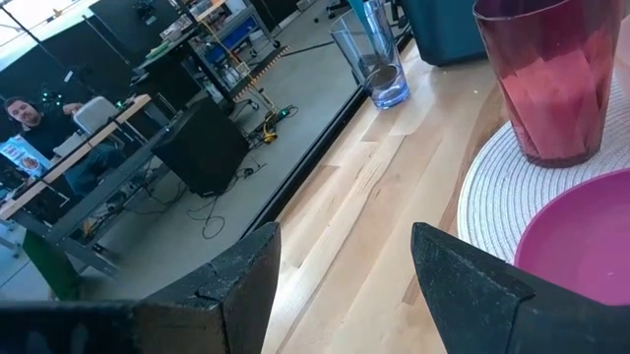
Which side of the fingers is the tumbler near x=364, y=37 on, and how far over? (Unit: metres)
In the left-right direction, the tumbler near x=364, y=37 is displaced from the claw by 0.055 metres to the right.
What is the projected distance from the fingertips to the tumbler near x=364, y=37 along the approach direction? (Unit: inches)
To be level with the tumbler near x=364, y=37, the gripper must still advance 15.7 inches.
